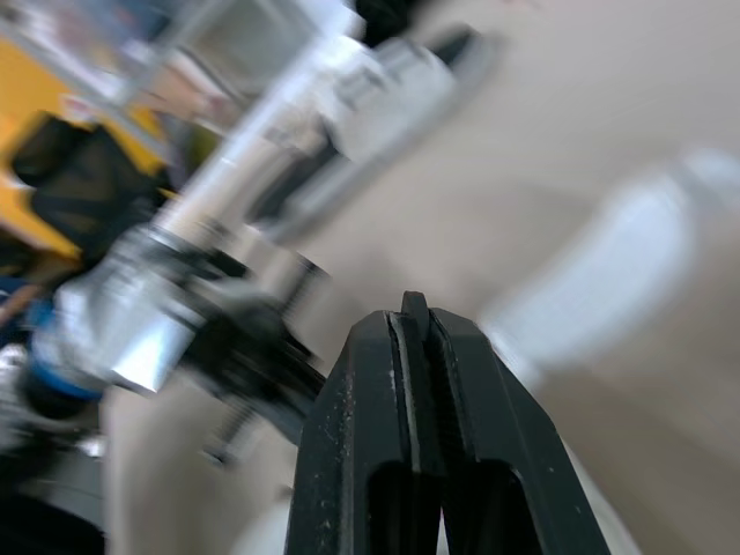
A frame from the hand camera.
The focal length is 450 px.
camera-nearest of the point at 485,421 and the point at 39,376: point at 485,421
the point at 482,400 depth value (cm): 6.3
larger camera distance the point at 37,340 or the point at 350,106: point at 350,106
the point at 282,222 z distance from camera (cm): 39.3
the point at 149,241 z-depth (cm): 24.2
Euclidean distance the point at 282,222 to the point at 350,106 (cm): 11.4
